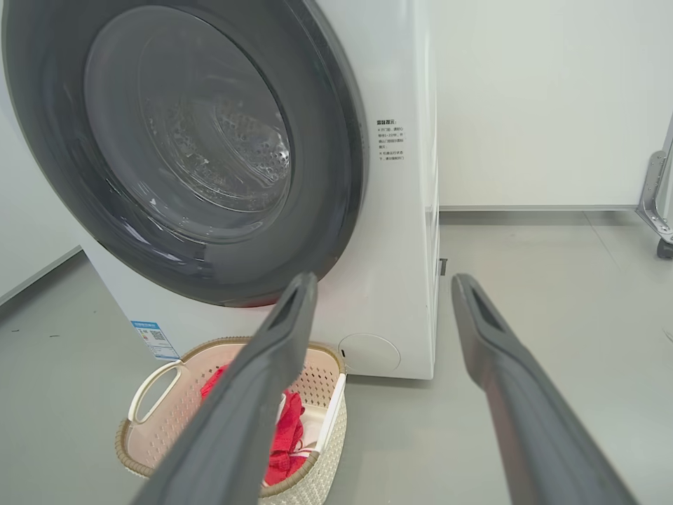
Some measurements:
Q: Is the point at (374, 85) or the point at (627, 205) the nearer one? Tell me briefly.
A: Looks like the point at (374, 85).
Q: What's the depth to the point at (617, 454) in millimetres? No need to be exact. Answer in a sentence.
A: The point at (617, 454) sits about 435 mm away.
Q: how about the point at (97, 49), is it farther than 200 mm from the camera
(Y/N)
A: Y
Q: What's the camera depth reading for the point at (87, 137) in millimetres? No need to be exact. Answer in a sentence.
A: It's about 508 mm away.
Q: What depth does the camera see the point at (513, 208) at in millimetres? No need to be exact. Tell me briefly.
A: Around 984 mm.
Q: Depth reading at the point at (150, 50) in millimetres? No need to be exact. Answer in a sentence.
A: The point at (150, 50) sits about 443 mm away.
